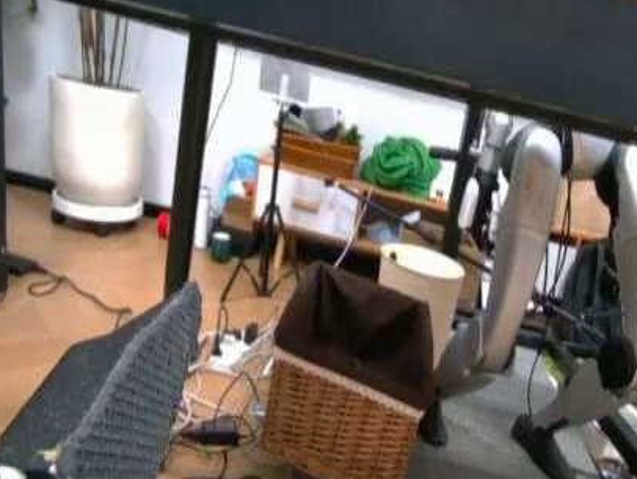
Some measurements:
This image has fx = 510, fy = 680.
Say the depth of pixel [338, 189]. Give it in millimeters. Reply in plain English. Measured from the camera, pixel [338, 189] is 2304 mm away.
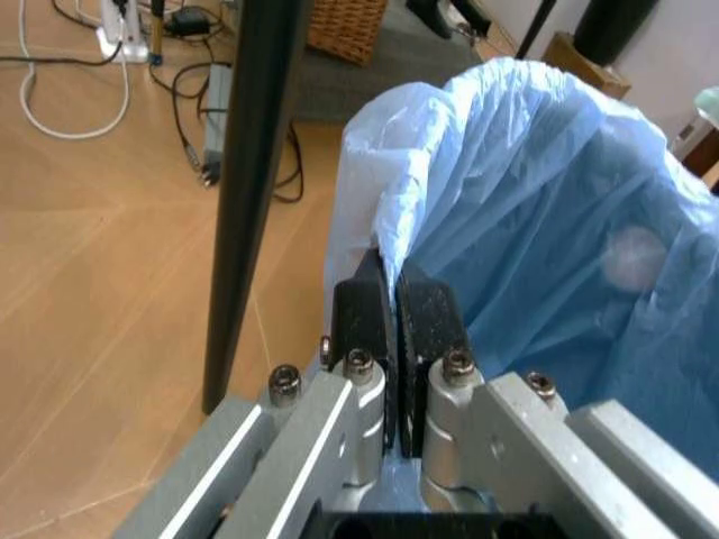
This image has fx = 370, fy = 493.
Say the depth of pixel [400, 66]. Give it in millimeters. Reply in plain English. Measured from the camera, pixel [400, 66] is 1101 mm away.
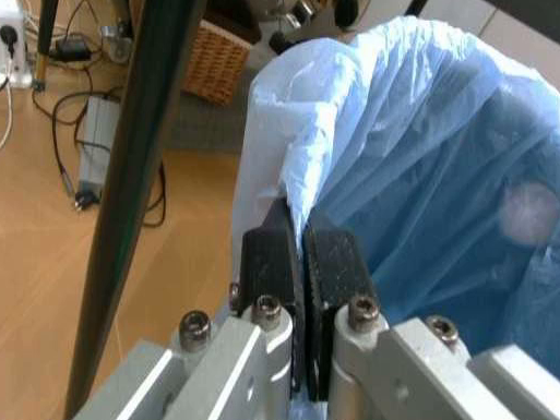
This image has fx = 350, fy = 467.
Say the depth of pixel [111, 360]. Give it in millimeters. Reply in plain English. Measured from the camera, pixel [111, 360] is 704 mm away.
